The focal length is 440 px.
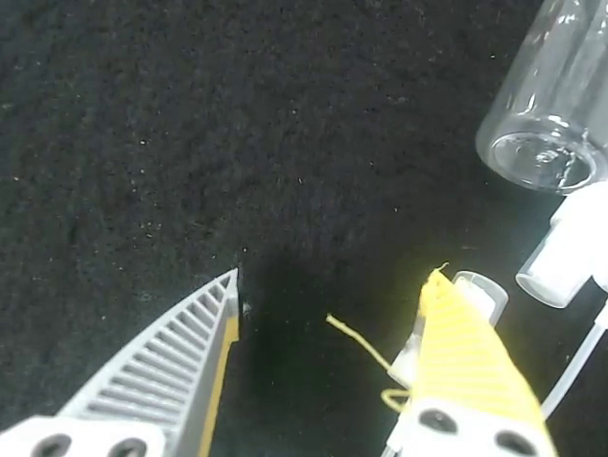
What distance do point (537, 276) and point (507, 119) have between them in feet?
0.170

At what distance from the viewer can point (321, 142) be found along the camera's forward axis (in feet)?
0.503

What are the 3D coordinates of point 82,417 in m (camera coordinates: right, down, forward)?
(-0.037, 0.031, 0.072)

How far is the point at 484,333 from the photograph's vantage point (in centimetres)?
10.3

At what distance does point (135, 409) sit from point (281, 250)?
7.8 centimetres

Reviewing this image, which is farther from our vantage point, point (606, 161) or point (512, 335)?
point (512, 335)

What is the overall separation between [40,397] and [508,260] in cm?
15.7

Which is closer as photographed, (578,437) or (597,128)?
(597,128)

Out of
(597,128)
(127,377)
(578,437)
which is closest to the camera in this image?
(127,377)

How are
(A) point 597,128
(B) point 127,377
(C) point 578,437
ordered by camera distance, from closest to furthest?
(B) point 127,377
(A) point 597,128
(C) point 578,437

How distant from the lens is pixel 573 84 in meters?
0.127

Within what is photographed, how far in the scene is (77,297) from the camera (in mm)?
136

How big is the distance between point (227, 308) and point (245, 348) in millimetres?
37

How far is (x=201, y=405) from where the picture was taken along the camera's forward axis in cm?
8.4

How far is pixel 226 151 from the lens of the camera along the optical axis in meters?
0.149

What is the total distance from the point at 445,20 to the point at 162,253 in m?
0.134

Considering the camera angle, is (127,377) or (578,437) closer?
(127,377)

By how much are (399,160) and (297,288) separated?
0.189ft

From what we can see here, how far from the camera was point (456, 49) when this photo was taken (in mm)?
164

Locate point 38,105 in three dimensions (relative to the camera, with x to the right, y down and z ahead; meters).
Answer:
(-0.089, -0.041, 0.144)

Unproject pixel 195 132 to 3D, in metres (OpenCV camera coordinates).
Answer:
(-0.037, -0.033, 0.149)

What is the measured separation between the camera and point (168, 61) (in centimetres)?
15.1

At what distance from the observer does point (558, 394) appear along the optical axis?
0.149m
